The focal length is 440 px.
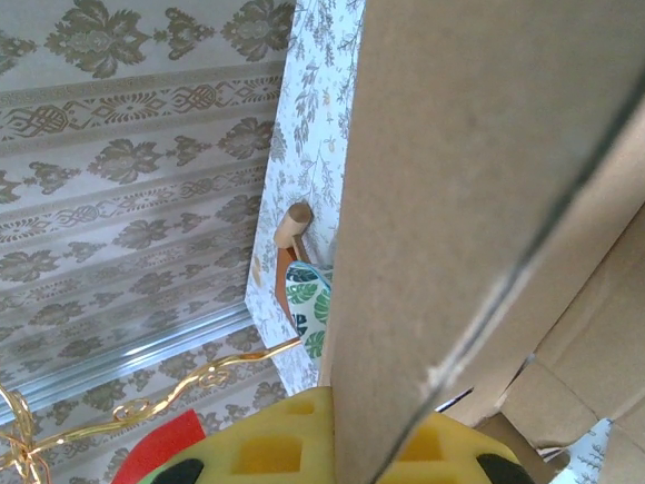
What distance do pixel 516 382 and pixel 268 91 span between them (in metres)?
0.366

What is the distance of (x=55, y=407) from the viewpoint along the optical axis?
77.8 centimetres

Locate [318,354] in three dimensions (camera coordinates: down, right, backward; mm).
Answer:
(114, -4, -441)

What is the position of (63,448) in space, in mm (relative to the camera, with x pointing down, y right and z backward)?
(354, -442, -747)

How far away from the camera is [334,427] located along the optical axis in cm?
7.1

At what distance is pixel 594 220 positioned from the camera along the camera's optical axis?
177mm

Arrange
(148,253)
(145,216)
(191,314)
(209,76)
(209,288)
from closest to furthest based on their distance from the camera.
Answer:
1. (209,76)
2. (145,216)
3. (148,253)
4. (209,288)
5. (191,314)

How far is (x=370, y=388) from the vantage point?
0.066m

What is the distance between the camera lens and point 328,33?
34.3 centimetres

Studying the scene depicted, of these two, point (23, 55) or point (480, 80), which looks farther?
point (23, 55)

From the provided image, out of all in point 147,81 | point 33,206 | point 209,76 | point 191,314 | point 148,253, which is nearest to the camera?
point 147,81

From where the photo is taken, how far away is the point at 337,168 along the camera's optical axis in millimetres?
395

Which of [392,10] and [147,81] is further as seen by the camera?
[147,81]

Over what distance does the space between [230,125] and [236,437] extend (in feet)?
1.488

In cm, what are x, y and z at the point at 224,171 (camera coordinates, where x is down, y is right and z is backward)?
(-8.8, -12.3, -54.6)

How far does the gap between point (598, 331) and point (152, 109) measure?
40.3 centimetres

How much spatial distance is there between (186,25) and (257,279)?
1.485 feet

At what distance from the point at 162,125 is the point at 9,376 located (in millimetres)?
562

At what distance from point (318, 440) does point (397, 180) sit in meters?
0.042

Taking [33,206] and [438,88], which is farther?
[33,206]

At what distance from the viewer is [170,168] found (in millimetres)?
498

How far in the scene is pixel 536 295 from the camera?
203mm

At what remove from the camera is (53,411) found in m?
0.774
